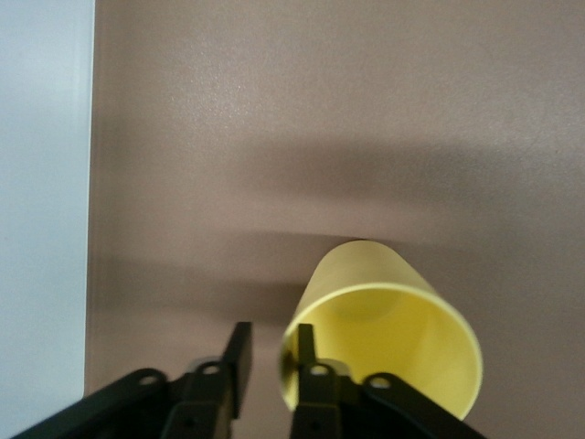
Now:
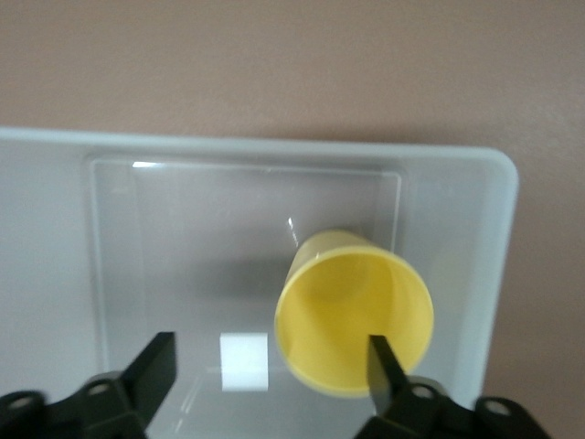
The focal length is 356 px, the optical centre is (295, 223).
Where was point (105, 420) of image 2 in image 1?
on the gripper
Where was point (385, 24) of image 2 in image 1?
out of view
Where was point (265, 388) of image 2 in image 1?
out of view
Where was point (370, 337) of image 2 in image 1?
on the gripper
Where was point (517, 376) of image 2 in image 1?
[262, 235]
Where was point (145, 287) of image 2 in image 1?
out of view
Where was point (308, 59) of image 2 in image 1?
out of view
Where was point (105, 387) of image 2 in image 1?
on the gripper
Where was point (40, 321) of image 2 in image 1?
out of view
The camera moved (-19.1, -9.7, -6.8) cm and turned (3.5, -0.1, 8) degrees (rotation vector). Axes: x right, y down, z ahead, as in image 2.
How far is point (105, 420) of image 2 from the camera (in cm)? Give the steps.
Match in image 1: it moves with the camera, so can't triangulate
Estimated depth ≈ 8.8 cm
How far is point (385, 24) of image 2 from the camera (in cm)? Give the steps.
Match in image 1: out of view, so can't triangulate
Estimated depth ≈ 22.7 cm
